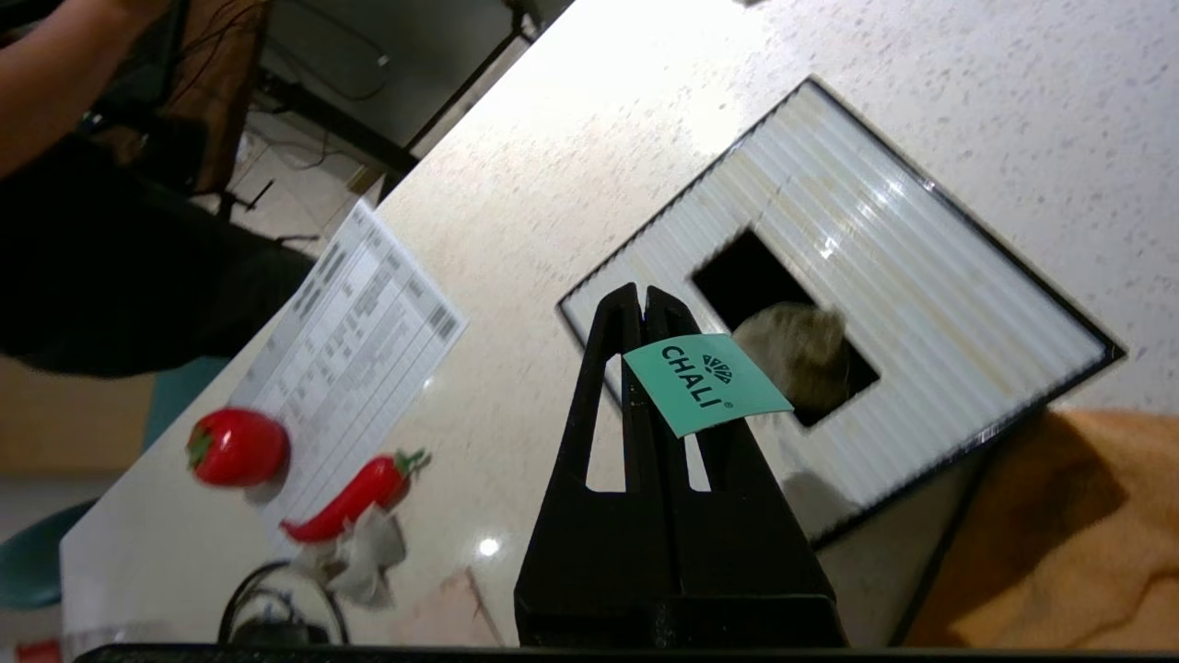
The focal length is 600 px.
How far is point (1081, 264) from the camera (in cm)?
29.1
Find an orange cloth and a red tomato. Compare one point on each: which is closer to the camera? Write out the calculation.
Orange cloth: pixel (1060, 533), depth ≈ 25.7 cm
Red tomato: pixel (238, 447), depth ≈ 52.3 cm
Comparison: 25.7 < 52.3
Closer to the camera: orange cloth
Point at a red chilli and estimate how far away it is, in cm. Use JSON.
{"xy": [354, 487], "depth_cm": 47.2}
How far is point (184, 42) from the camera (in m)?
0.99
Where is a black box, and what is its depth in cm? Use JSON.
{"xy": [929, 303], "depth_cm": 18.4}
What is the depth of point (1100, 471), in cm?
24.6
